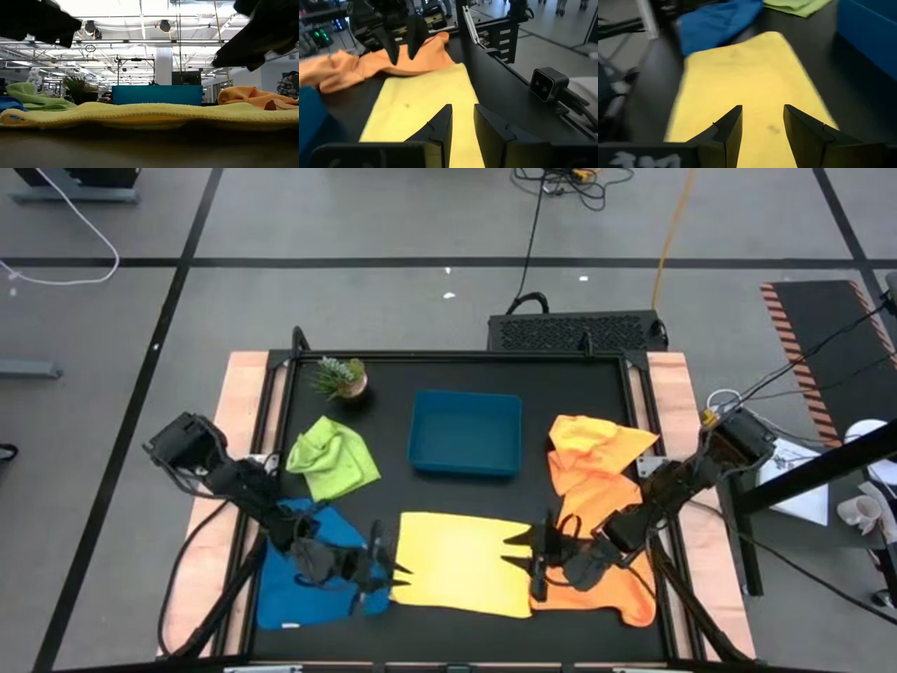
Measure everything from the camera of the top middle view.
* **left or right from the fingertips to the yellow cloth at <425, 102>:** left
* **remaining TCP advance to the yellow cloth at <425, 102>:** 179 millimetres
